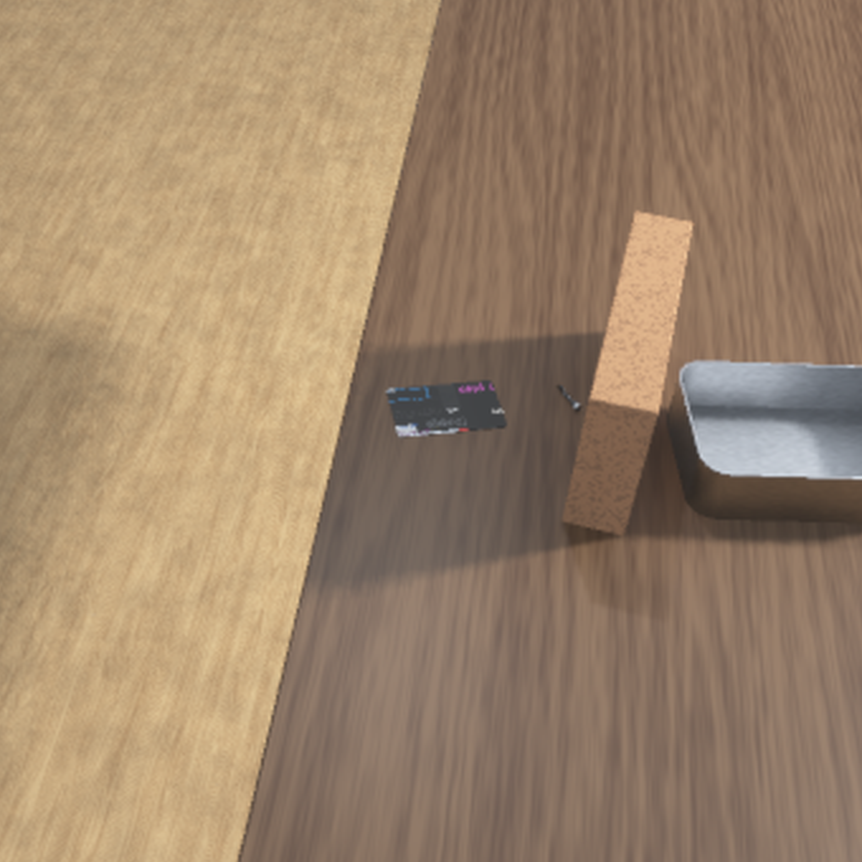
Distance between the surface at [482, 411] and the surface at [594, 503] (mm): 138
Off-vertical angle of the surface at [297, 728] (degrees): 90
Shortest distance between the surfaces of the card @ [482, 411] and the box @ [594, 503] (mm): 58
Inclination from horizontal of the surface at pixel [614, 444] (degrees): 90
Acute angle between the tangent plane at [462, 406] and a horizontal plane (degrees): 0
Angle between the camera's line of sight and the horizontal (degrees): 44
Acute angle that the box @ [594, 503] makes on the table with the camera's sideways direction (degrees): 76
